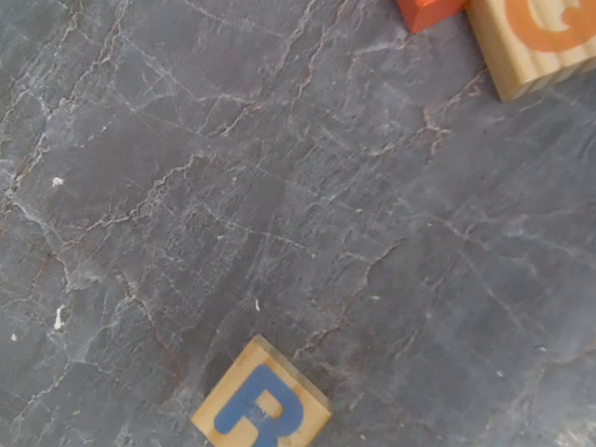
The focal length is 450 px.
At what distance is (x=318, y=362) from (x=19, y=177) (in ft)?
0.419

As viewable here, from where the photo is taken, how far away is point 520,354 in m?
0.140

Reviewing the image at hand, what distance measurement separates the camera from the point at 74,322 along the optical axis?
0.149 meters

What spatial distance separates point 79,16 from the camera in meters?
0.162

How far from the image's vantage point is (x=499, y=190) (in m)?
0.145

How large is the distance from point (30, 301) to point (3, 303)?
1.2 centimetres

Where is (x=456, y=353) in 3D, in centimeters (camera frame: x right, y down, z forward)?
(4.5, 3.6, 14.1)

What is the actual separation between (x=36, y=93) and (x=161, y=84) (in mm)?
52

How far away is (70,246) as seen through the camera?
15.2 centimetres

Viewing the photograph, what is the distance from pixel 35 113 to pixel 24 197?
0.100 ft

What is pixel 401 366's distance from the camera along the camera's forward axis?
5.56 inches

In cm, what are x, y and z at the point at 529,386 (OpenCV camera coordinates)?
(6.4, 4.3, 13.9)

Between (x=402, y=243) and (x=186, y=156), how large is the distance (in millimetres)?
76

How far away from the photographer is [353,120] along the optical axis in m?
0.150

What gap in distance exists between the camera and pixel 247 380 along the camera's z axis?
0.424ft

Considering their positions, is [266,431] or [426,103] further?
[426,103]

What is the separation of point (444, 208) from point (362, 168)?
0.088 feet

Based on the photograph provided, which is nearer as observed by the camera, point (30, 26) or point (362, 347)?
point (362, 347)

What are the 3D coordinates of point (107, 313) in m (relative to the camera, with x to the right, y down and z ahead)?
(-0.068, 0.030, 0.148)

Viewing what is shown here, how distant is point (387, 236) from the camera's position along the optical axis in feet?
0.478

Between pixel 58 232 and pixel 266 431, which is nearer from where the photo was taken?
pixel 266 431
